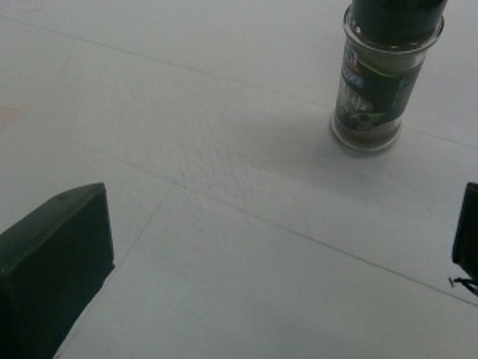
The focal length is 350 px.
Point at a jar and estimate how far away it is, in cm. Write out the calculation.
Position in the image: (378, 85)
Edges: (344, 51), (420, 71)
Span in pixels = √((420 - 344)² + (71 - 51)²) = 79 px
Physical span ≈ 3.6 cm
Depth = focal length · physical span / span in pixels = 350 · 3.6 / 79 = 15.9 cm
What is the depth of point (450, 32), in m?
0.260
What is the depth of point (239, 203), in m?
0.202
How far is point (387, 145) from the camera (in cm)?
21.0
